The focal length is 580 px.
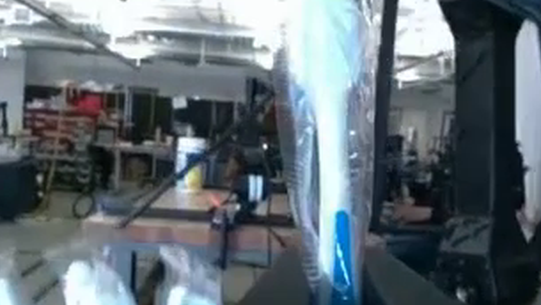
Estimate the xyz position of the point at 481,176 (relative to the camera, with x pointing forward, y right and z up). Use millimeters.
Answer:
(451, 167, -19)

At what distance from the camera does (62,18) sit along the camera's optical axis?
5.004m

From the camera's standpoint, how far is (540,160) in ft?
1.394

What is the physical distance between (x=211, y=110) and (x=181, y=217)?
3.491 meters

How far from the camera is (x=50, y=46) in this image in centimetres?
502.3

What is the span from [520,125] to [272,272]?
15.77 inches

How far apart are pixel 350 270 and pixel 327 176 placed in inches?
0.68

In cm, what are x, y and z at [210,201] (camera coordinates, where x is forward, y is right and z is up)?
(182.0, -19.0, -15.6)

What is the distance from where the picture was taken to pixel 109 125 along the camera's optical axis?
4986mm

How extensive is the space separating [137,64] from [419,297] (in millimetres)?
5195

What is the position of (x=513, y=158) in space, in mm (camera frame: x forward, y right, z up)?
(445, 189, -5)

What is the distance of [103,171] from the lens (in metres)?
4.957

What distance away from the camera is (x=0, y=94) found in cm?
495.5

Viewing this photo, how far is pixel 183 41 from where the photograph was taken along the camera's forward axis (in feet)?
16.718

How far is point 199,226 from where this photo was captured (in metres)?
1.485

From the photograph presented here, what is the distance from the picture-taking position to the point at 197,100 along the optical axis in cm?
502.4

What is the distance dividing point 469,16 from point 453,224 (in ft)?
0.551
